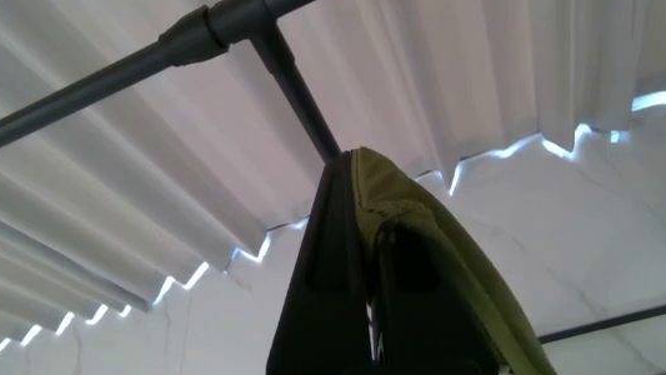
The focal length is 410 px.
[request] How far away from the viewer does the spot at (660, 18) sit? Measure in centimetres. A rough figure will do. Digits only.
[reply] 111
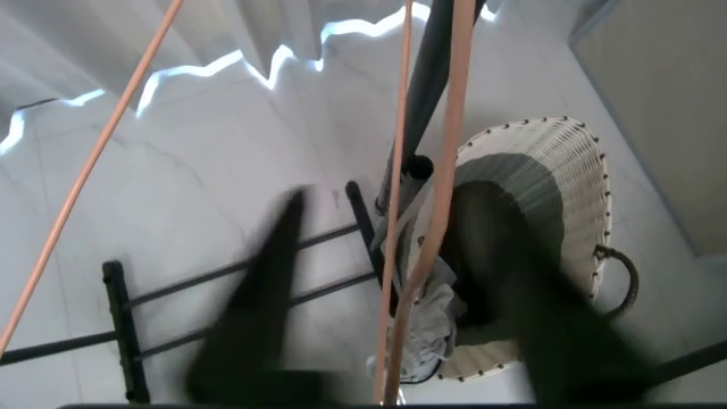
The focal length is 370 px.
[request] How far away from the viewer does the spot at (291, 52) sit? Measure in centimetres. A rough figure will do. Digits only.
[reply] 116
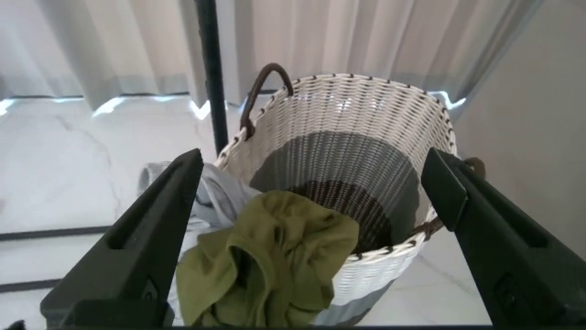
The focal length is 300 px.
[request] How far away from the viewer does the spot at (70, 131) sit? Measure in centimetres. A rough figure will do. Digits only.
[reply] 105
